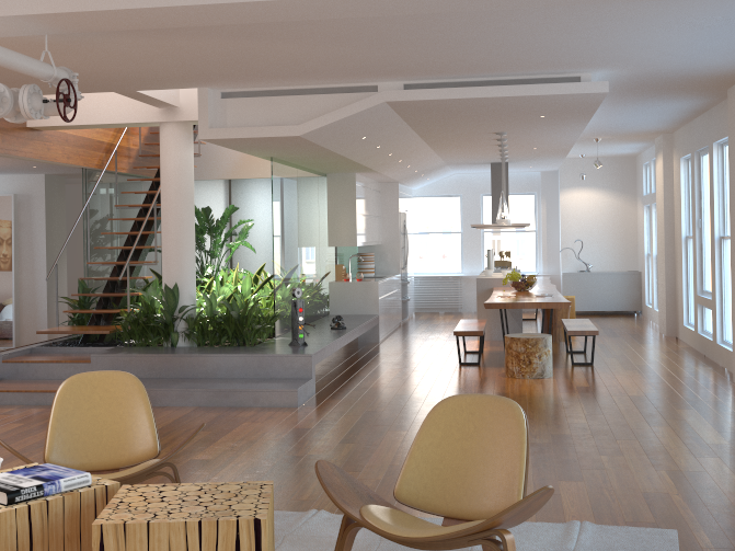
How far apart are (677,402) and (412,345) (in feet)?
16.1

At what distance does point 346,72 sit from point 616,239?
10.4m

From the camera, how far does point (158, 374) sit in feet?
29.3

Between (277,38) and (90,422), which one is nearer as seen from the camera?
(90,422)

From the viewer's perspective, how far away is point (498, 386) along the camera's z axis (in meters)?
9.06

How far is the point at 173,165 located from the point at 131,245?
2.11 metres

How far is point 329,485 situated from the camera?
370 cm

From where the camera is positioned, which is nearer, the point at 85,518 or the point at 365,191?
the point at 85,518

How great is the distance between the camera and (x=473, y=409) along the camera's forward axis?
13.4 feet

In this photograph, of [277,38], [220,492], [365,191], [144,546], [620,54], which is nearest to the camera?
[144,546]

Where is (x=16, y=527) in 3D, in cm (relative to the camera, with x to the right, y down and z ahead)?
(-118, 84, 329)

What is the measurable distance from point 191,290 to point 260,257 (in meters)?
4.30

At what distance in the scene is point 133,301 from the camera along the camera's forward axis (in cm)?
1096

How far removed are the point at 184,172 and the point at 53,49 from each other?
122 inches

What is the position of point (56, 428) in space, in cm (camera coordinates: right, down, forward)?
(-153, 75, 479)

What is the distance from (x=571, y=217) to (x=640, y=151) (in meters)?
1.81

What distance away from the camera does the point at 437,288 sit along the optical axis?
17.8m

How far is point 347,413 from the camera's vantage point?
7804mm

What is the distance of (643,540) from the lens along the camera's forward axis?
4472mm

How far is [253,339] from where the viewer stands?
9355mm

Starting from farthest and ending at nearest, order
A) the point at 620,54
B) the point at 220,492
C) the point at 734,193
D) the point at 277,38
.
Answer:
1. the point at 734,193
2. the point at 620,54
3. the point at 277,38
4. the point at 220,492

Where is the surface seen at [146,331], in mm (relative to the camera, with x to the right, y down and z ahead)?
(-2186, 550, 9606)

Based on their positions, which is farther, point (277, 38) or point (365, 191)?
point (365, 191)
